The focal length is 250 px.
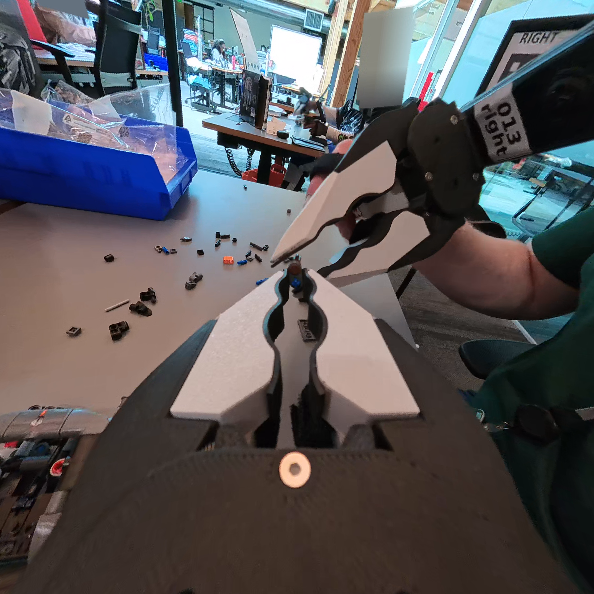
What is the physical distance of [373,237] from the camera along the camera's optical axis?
0.545 feet

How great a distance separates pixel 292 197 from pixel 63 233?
0.444 m

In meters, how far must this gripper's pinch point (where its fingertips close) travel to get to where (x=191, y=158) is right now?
0.512

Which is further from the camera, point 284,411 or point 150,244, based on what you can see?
point 150,244

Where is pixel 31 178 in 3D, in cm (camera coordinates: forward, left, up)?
(35.3, 37.6, 16.8)

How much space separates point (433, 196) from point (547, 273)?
0.840ft

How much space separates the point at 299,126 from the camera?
2.009m

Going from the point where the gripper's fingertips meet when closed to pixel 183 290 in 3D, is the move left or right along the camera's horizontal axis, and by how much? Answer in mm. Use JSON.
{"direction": "left", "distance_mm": 141}

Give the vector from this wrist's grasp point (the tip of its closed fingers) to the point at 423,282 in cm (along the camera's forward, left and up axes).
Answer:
(182.1, -100.5, 9.6)

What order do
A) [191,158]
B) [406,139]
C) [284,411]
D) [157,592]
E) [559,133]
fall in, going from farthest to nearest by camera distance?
[191,158] > [284,411] > [406,139] > [559,133] > [157,592]

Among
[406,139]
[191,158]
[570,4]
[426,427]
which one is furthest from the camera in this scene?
[570,4]

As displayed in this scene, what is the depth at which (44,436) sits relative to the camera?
5.19 inches

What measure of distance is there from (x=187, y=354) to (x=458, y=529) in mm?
76

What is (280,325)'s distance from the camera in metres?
0.109

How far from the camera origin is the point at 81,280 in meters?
0.288

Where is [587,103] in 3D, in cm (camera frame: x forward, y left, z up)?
(10.8, -12.6, 8.4)

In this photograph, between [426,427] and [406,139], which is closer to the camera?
[426,427]

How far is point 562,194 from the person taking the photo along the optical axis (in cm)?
319.8

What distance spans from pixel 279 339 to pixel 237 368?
21.1cm

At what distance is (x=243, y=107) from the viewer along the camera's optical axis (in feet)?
5.548

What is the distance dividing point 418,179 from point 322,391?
158 millimetres

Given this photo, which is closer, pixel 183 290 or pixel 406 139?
pixel 406 139

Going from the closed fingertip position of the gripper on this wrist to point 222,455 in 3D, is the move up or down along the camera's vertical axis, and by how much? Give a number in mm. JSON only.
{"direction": "down", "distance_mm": 48}

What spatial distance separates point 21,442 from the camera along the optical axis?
165 mm

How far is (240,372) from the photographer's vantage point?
0.074 meters

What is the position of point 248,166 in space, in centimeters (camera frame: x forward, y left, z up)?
(253.7, 49.0, 132.5)

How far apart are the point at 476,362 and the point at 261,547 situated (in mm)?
486
